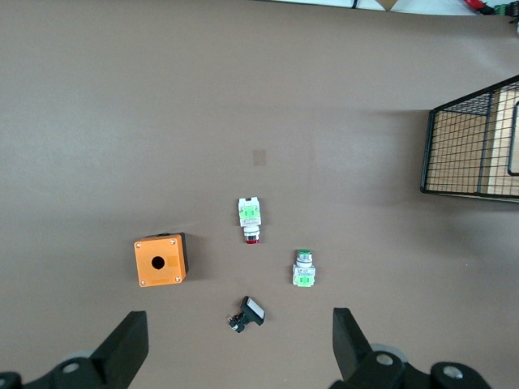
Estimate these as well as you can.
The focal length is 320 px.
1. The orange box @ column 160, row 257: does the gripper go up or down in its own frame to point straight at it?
Down
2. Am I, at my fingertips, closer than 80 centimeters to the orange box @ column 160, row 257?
Yes
